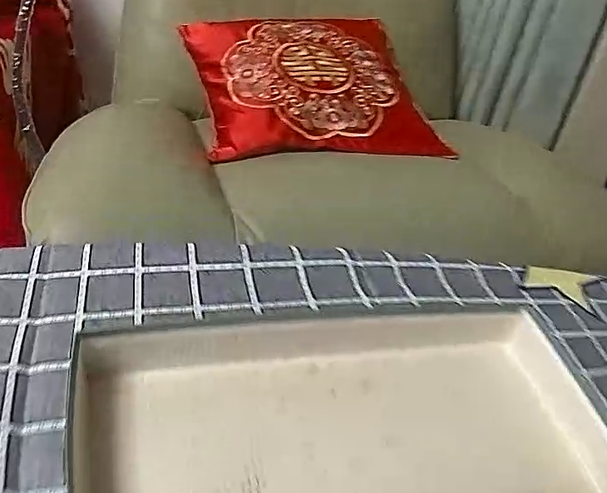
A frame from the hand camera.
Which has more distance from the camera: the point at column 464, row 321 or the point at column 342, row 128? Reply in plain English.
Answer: I think the point at column 342, row 128.
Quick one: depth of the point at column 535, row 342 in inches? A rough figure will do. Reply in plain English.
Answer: The camera is 13 inches from the point at column 535, row 342.
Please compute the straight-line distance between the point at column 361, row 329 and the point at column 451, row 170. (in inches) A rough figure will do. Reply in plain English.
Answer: Just about 23 inches.
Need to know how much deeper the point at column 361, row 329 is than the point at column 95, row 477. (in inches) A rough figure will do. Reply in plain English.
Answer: The gap is 4 inches.
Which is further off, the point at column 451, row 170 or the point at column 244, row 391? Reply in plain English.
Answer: That would be the point at column 451, row 170.
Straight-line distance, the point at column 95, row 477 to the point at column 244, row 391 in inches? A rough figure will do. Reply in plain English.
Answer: Roughly 4 inches in a straight line.
